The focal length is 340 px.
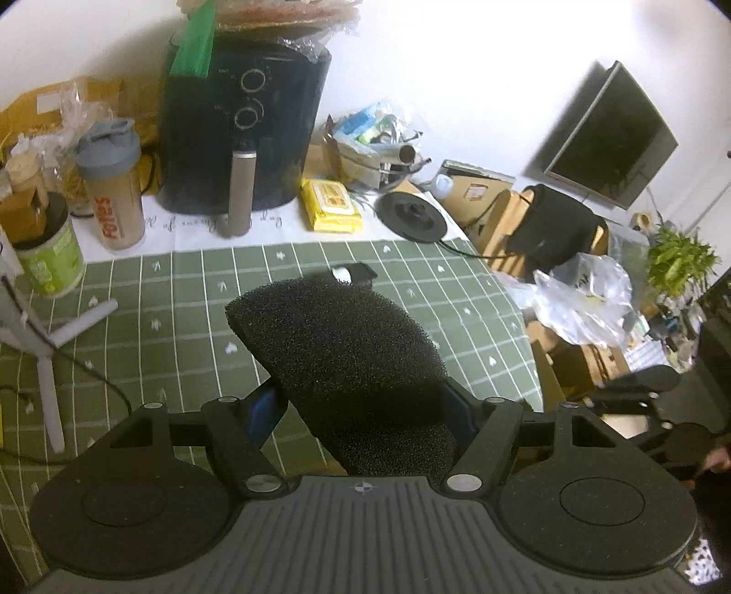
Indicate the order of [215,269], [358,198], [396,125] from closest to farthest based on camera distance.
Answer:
[215,269], [396,125], [358,198]

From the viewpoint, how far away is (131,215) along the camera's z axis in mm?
376

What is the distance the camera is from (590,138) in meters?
0.951

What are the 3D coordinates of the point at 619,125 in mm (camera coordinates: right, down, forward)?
(1005, -701, 900)

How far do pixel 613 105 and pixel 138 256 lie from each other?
4.793 feet

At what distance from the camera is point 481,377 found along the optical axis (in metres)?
0.501

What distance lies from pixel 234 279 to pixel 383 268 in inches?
9.65

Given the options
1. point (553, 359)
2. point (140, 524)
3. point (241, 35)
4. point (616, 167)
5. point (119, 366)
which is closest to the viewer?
point (140, 524)

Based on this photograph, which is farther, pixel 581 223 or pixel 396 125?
pixel 581 223

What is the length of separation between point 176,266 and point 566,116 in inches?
52.12

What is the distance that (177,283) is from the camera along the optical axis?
42.3 centimetres

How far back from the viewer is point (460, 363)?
1.647 ft

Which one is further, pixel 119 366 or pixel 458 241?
pixel 458 241

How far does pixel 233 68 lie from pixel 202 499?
44.2 centimetres

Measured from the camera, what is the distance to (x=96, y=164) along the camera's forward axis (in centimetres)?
27.9

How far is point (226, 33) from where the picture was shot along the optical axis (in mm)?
268

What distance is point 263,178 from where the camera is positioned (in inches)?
19.17

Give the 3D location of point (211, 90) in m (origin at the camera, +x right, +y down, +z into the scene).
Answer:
(-0.191, -0.270, 0.334)

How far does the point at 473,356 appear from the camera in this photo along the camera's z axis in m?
0.519

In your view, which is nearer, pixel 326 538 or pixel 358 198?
pixel 326 538

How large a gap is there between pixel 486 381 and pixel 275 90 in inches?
20.57

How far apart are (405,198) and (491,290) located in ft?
0.857

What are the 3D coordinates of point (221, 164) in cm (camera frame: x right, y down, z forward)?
(-20.2, -19.9, 42.5)
